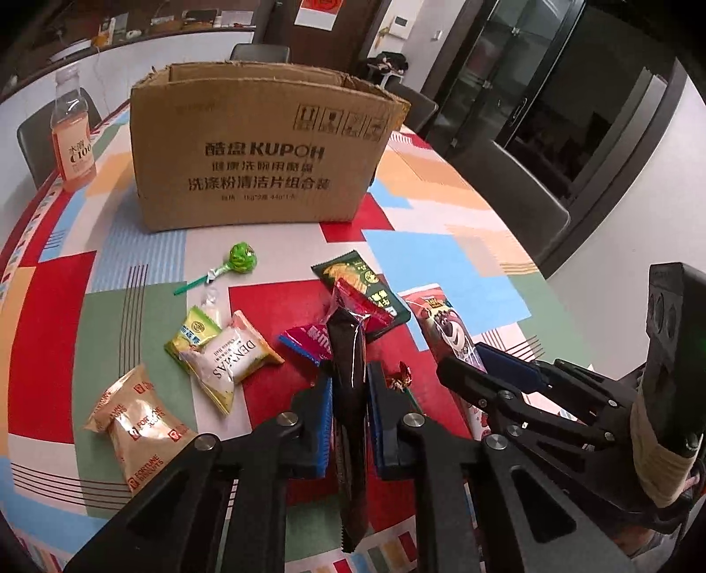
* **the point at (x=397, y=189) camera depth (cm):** 40.7
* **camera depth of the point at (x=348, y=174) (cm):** 24.8
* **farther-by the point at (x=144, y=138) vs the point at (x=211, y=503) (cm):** 9.0
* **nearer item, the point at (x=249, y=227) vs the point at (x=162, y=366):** point at (x=162, y=366)
